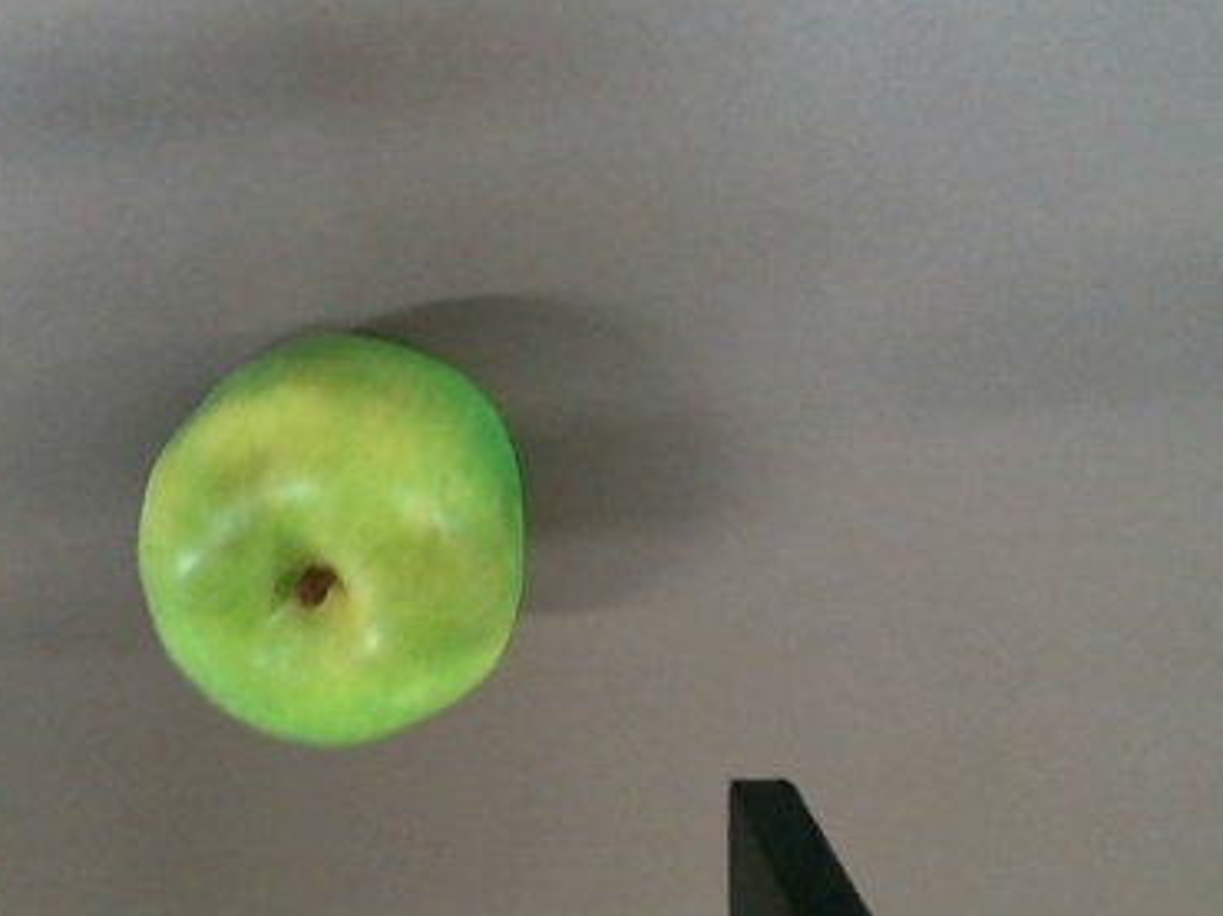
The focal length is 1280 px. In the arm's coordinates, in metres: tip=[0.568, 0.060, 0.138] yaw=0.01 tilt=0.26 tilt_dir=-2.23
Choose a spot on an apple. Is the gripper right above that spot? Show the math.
Apple: at (332, 537)
Where the gripper would land: (444, 530)
Offset right in the image ≈ -0.021 m
Offset up in the image ≈ -0.001 m
Image right, in the arm's axes = (cos(yaw), sin(yaw)) = (cos(0.01), sin(0.01)) = (1.000, 0.010)
Image up, in the arm's axes = (-sin(yaw), cos(yaw)) = (-0.010, 1.000)
Move = offset right × image right + offset up × image up = -0.021 × (1.000, 0.010) + (-0.001) × (-0.010, 1.000) = (-0.021, -0.001) m
Target = tip + move = (0.568, 0.060) + (-0.021, -0.001) = (0.547, 0.059) m
Length of the move = √((-0.021)² + (-0.001)²) = 0.021 m
Lined up (within 0.02 m)? 0.021 ≥ 0.02, so no
